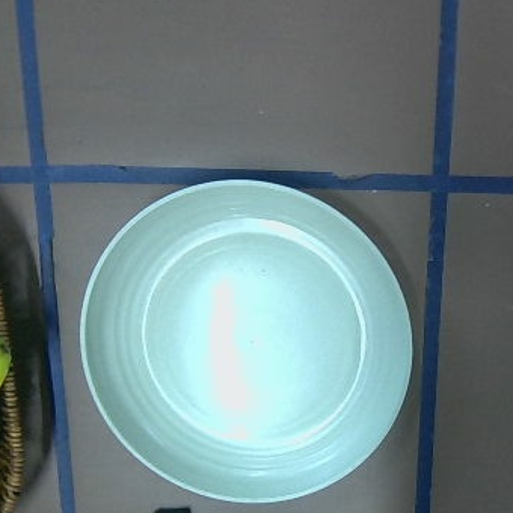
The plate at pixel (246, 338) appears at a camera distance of 0.437 meters.
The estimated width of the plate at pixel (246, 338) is 0.197 meters.
